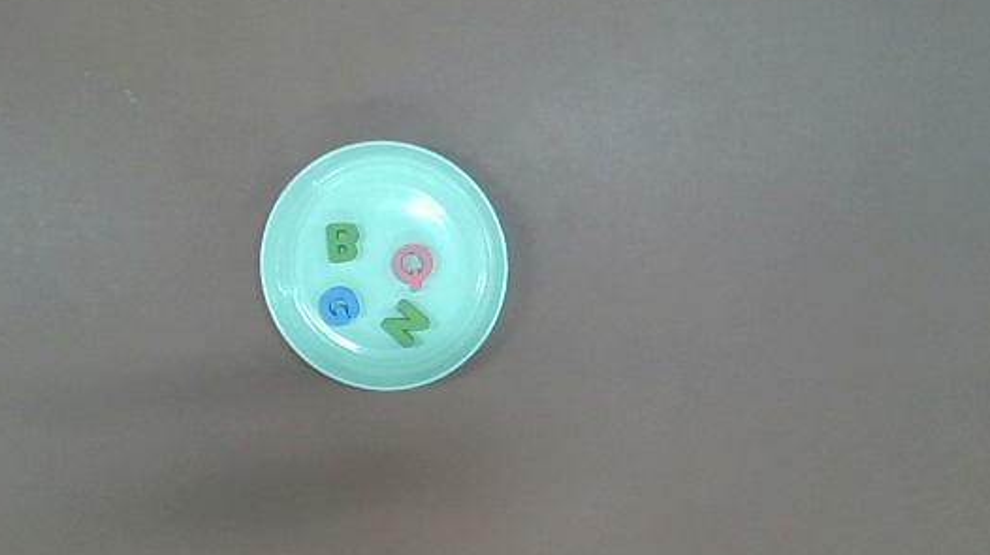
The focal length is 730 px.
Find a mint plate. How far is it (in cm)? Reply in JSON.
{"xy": [424, 194], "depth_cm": 59.1}
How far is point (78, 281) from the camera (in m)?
0.61
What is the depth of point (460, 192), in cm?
58.4
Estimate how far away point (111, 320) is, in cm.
61.8
